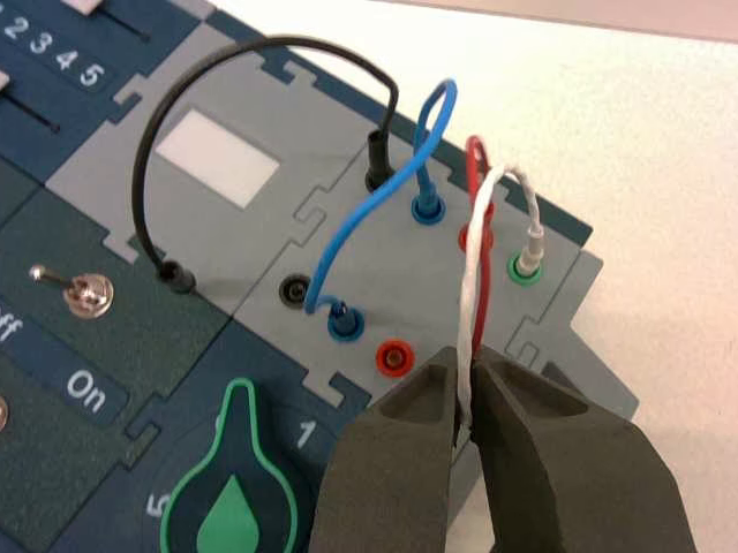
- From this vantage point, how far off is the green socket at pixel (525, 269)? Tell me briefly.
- About 18.9 cm.
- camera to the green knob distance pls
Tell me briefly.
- Roughly 15.0 cm from the viewpoint.
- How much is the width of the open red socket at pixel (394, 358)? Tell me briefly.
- Best guess: 1.5 cm.
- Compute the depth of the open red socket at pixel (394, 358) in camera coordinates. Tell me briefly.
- The open red socket at pixel (394, 358) sits about 18.4 cm away.
